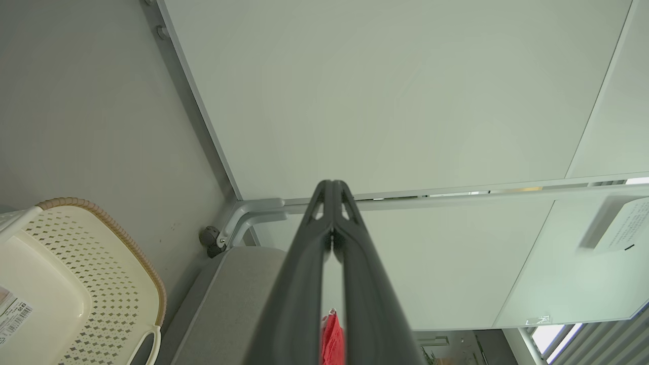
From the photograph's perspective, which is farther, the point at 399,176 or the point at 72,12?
the point at 399,176

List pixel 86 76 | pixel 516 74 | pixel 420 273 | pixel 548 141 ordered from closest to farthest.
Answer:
1. pixel 86 76
2. pixel 516 74
3. pixel 548 141
4. pixel 420 273

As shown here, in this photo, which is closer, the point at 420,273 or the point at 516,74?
the point at 516,74

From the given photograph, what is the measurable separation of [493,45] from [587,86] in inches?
12.08

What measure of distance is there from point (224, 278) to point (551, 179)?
1074mm

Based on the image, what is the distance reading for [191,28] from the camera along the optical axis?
630 millimetres

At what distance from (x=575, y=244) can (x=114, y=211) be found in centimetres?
156.5

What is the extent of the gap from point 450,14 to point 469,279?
1096mm

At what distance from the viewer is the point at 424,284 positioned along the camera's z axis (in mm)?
1175

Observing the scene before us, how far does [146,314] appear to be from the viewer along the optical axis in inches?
17.12

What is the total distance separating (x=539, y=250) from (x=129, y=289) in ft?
4.52

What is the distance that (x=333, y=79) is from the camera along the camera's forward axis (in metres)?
0.68

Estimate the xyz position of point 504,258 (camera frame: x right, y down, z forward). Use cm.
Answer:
(76.8, 35.9, 104.4)

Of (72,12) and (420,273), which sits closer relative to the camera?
(72,12)

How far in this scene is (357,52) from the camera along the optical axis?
0.64 metres

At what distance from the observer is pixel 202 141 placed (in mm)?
848

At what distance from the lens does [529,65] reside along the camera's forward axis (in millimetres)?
619

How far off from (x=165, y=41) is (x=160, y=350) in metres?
0.80

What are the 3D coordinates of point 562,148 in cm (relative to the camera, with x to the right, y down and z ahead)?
(73.7, -8.2, 74.5)

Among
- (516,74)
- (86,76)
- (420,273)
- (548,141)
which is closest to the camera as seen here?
(86,76)

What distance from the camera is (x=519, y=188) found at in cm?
86.2

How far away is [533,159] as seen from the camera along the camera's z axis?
2.543 ft

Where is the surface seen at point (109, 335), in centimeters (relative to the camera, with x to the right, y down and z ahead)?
(-37.8, 28.4, 41.2)
